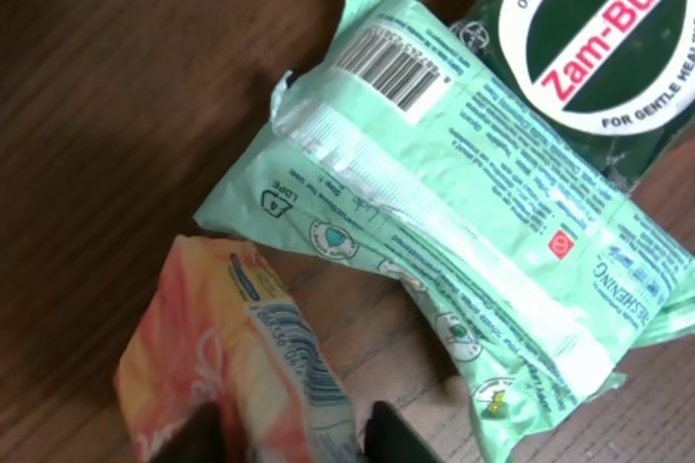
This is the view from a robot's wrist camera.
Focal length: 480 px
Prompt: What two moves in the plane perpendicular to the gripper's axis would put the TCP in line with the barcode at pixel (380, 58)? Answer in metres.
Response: right by 0.022 m, up by 0.065 m

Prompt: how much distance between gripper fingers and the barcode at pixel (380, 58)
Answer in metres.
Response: about 0.085 m

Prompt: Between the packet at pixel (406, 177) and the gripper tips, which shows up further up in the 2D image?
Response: the packet at pixel (406, 177)

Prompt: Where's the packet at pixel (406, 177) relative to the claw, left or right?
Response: right

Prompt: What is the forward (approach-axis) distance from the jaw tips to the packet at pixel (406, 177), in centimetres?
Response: about 3.4 cm

